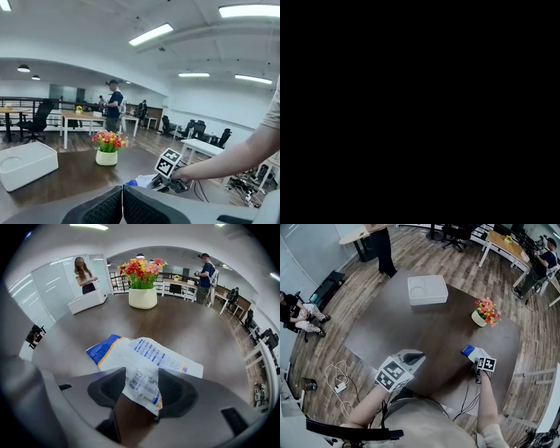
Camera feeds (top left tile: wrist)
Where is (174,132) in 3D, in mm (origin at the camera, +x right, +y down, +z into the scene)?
(1912, 1081, 5902)

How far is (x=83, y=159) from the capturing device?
1.693 feet

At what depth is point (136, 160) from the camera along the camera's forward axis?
665 millimetres

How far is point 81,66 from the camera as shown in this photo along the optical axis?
3.205 metres

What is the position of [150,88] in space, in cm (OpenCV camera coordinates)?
(50.4, -115.6, 549.4)

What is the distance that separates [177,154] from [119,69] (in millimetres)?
4389

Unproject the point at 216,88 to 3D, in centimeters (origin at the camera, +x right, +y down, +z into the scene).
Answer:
(357.3, -117.1, 469.5)

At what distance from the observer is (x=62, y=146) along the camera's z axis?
6.401ft

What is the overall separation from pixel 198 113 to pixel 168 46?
3.353m

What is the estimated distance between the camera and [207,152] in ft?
4.573

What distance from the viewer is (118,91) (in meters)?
2.525

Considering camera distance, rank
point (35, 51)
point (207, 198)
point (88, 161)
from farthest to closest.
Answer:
1. point (35, 51)
2. point (88, 161)
3. point (207, 198)

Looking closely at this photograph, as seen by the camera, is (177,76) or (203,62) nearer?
(203,62)

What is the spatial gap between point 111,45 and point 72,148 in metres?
3.866

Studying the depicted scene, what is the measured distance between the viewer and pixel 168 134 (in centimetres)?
603.0

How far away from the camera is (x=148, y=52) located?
179.04 inches

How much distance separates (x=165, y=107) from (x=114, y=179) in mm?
6405

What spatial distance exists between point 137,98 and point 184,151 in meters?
5.298

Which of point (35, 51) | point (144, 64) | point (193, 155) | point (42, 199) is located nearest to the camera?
point (42, 199)

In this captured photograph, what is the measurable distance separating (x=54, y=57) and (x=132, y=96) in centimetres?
467.2

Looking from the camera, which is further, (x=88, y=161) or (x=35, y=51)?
(x=35, y=51)

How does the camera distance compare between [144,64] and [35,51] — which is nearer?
[35,51]

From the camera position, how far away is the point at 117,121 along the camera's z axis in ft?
8.547
